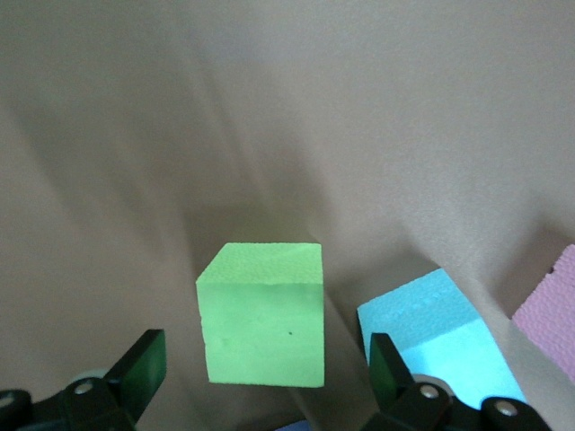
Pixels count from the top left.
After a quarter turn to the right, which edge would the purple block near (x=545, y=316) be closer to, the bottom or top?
Bottom
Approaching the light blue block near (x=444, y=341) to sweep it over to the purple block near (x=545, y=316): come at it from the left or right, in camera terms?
Left
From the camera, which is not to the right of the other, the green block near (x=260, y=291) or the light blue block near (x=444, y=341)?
The green block
